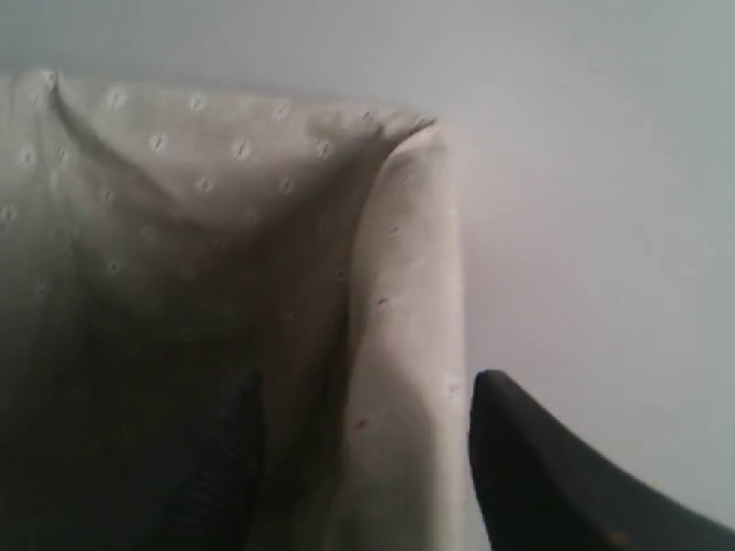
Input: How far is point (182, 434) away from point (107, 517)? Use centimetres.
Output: 2.3
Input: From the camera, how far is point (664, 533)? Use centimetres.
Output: 6.4
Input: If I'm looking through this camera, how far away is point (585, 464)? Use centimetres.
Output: 8.3
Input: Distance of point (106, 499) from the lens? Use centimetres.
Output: 7.2
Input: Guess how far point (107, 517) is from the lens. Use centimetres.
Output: 6.7
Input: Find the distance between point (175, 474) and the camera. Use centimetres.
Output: 7.7
